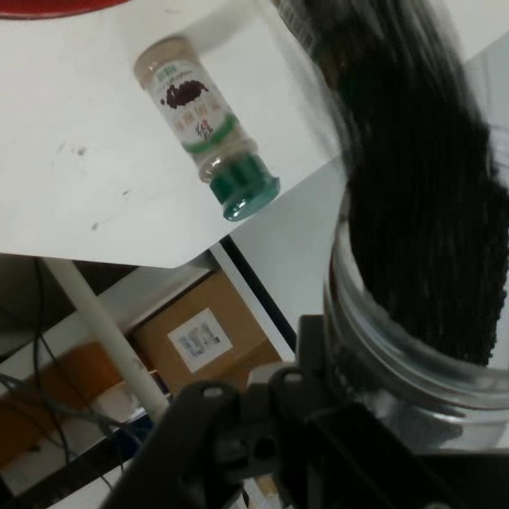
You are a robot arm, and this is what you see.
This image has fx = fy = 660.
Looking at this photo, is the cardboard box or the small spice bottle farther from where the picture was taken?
the cardboard box
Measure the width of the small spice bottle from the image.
3.3 centimetres
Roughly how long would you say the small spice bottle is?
10.7 centimetres
